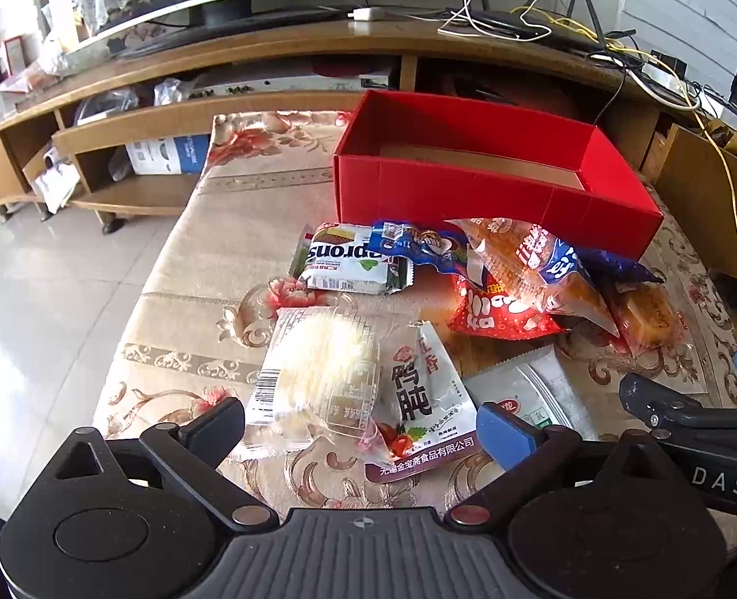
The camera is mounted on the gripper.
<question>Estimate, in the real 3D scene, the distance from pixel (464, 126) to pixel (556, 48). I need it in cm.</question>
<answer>27.3 cm</answer>
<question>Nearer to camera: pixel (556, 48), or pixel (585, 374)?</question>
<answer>pixel (585, 374)</answer>
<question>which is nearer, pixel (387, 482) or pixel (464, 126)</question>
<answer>pixel (387, 482)</answer>
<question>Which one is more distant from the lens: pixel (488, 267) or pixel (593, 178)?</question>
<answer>pixel (593, 178)</answer>
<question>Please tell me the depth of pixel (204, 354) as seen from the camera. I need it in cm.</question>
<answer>22.9 cm</answer>
